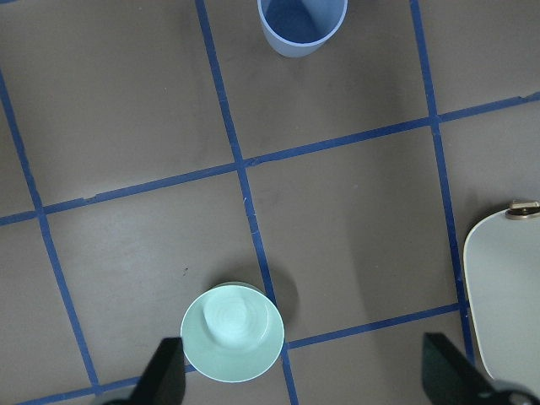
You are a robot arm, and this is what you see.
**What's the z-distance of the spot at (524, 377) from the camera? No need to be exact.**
20 inches.

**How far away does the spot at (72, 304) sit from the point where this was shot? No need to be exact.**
19 inches.

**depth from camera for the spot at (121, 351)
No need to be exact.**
20 inches.

